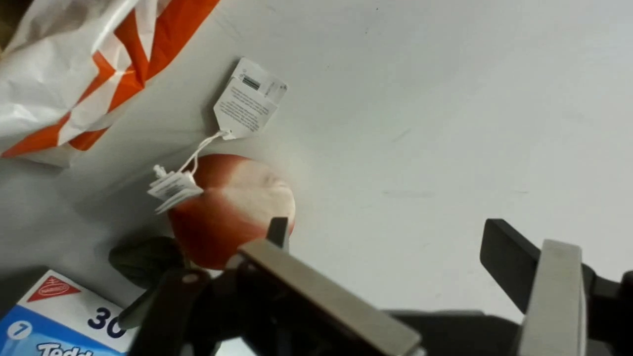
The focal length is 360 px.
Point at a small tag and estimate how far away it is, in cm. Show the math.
Position in the image: (247, 105)
Edge pixels: (227, 139), (266, 71)
Span in the image = √((266 - 227)² + (139 - 71)²) = 78 px
Real span ≈ 5.3 cm
Distance from the camera = focal length × real span / span in the image = 360 × 5.3 / 78 = 24.5 cm
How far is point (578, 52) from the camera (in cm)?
19.8
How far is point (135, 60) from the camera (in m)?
0.177
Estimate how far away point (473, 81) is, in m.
0.211
